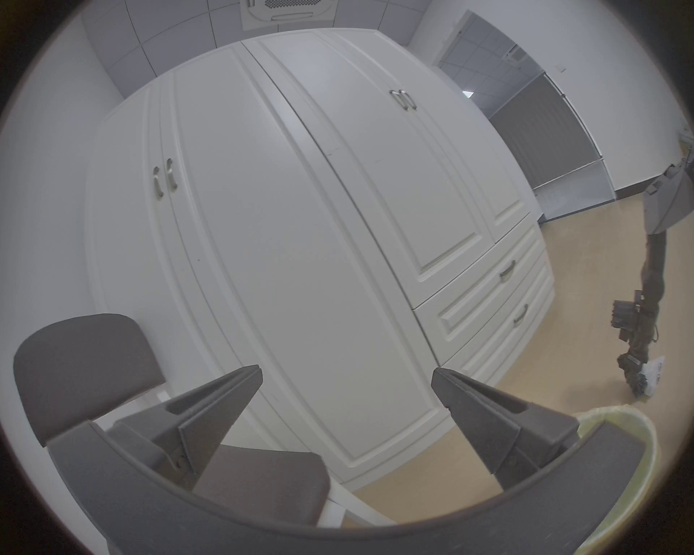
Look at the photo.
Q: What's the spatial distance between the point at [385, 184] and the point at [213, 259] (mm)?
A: ~448 mm
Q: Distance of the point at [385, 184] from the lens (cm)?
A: ~44.8 cm
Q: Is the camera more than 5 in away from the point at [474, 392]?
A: No
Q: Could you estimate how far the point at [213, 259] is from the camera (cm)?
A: ~35.3 cm
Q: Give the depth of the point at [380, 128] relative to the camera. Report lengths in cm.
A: ~46.4 cm
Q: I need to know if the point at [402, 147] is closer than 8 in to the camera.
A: No
